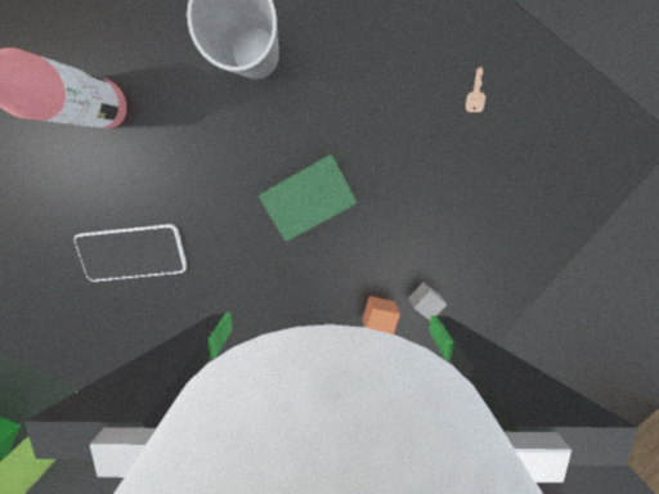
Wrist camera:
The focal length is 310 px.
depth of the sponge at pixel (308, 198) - 39.0 cm
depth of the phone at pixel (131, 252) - 43.2 cm
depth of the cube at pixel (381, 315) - 42.5 cm
